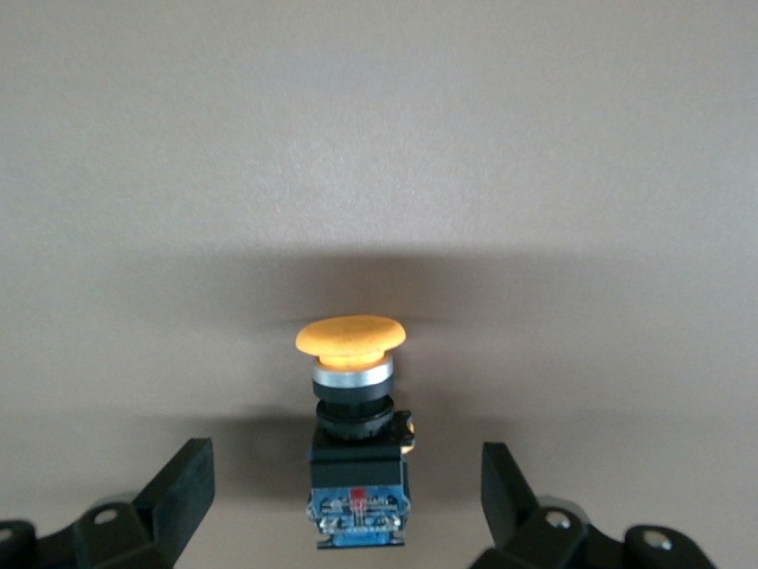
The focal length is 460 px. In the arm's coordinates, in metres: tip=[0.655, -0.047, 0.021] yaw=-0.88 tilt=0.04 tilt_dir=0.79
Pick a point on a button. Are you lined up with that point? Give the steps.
Button: at (352, 429)
Where the gripper would land: (351, 453)
Gap right in the picture ≈ 0.000 m
Gap up in the picture ≈ 0.011 m
Picture right, in the arm's axes = (cos(yaw), sin(yaw)) = (cos(-0.88), sin(-0.88)) = (0.637, -0.771)
Picture up, in the arm's axes = (-sin(yaw), cos(yaw)) = (0.771, 0.637)
Move = gap right × picture right + gap up × picture up = 0.000 × (0.637, -0.771) + 0.011 × (0.771, 0.637) = (0.008, 0.007) m
Goal = tip + move = (0.655, -0.047) + (0.008, 0.007) = (0.663, -0.040) m
Length of the move = √(0.008² + 0.007²) = 0.011 m
Lined up (within 0.02 m)? 0.011 < 0.02, so yes
